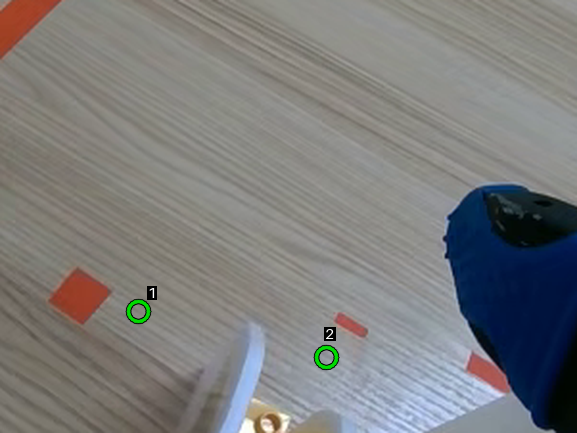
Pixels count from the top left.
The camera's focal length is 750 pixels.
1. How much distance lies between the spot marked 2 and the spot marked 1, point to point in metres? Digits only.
0.086
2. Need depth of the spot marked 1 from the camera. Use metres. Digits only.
0.325
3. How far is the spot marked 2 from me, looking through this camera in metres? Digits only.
0.339
